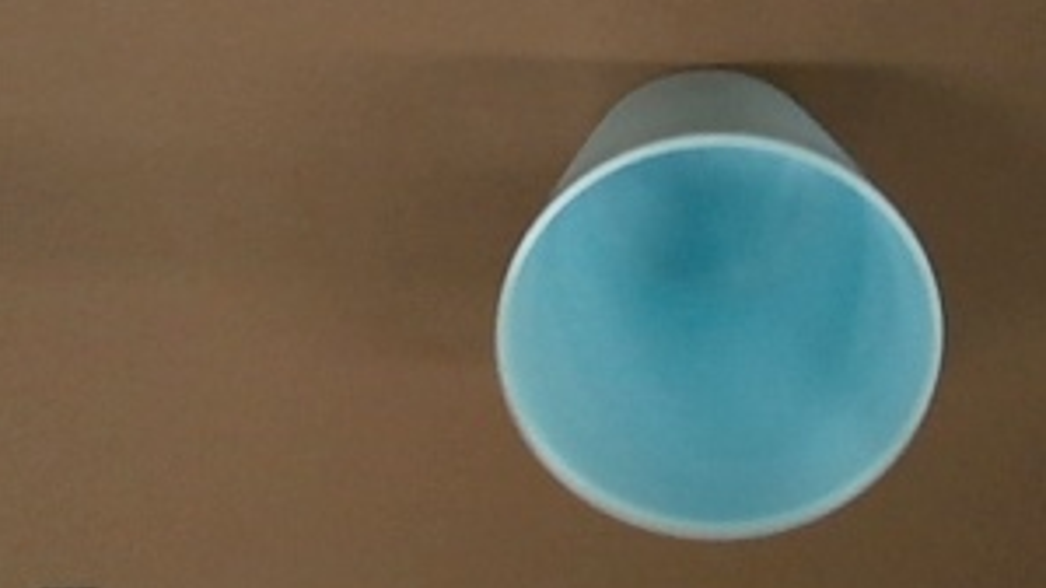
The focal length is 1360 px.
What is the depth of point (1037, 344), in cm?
31.8
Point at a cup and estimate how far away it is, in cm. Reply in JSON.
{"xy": [718, 355], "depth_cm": 29.7}
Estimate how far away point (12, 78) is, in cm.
30.6
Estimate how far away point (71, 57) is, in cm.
30.4
